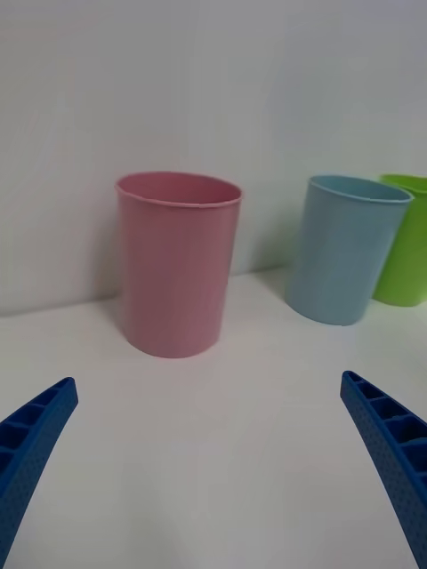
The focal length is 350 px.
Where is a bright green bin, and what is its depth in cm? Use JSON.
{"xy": [405, 273], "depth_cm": 65.0}
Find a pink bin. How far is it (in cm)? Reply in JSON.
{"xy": [177, 247], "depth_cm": 40.5}
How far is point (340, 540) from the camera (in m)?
0.294
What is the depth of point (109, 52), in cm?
44.8
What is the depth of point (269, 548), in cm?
28.4
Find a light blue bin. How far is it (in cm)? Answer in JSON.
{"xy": [344, 240], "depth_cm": 53.2}
